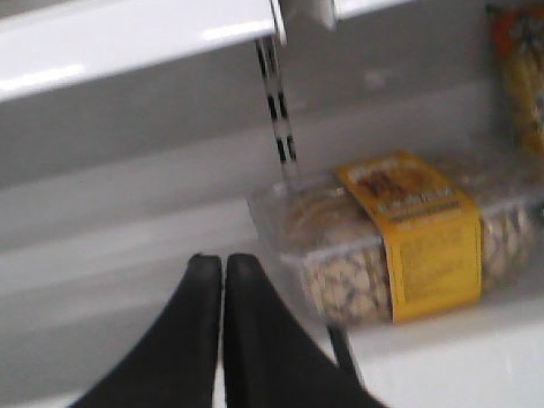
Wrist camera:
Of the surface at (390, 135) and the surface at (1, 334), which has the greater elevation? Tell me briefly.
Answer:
The surface at (390, 135) is higher.
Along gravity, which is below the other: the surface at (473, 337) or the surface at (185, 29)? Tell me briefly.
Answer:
It's the surface at (473, 337).
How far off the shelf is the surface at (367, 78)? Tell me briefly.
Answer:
Its height is 0.152 metres.
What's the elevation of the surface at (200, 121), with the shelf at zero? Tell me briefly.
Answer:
Its height is 0.151 metres.
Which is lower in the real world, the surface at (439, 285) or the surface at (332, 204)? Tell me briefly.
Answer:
It's the surface at (439, 285).
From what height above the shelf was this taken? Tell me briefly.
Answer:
It's 0.303 metres up.
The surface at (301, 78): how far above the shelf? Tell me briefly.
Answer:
Its height is 0.170 metres.
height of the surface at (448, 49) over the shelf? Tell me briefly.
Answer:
It's 0.160 metres up.
